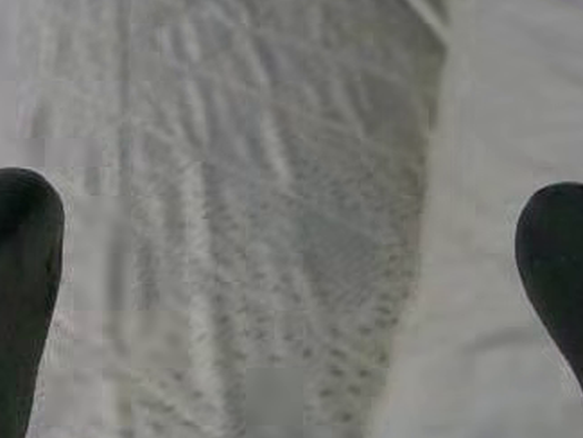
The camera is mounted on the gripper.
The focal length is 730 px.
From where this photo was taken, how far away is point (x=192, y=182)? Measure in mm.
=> 582 millimeters.
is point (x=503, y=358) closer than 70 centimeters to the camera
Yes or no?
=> yes
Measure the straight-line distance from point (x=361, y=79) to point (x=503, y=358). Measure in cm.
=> Around 38.9 centimeters, point to point.
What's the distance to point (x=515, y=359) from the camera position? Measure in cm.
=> Roughly 34.0 centimeters from the viewpoint.
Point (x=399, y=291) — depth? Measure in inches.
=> It's about 20.0 inches away.
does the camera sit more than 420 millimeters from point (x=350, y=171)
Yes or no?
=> yes
